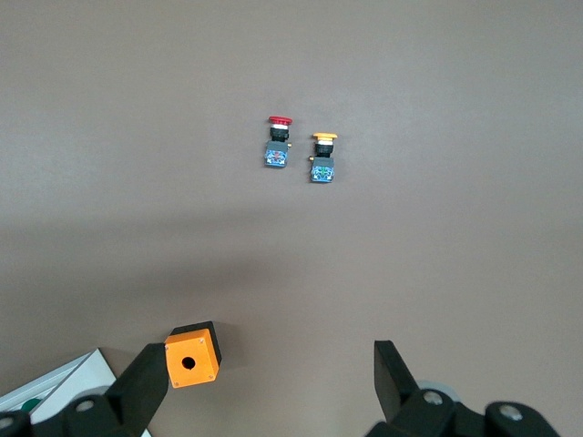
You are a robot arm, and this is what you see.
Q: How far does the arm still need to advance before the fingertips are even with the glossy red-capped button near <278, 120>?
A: about 16 inches
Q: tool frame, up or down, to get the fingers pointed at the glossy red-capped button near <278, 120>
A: up
